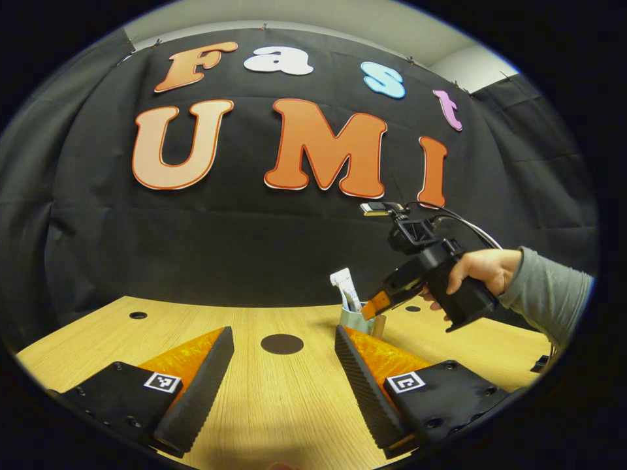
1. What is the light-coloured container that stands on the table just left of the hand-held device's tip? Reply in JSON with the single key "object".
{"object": "cup"}
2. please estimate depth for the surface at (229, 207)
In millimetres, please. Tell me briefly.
Roughly 535 mm.
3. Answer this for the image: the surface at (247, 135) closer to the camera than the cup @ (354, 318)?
no
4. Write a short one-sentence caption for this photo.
A hand holds a gripper device at a small cup on a wooden table, in front of a black backdrop with colourful letters.
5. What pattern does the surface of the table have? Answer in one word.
Woodgrain
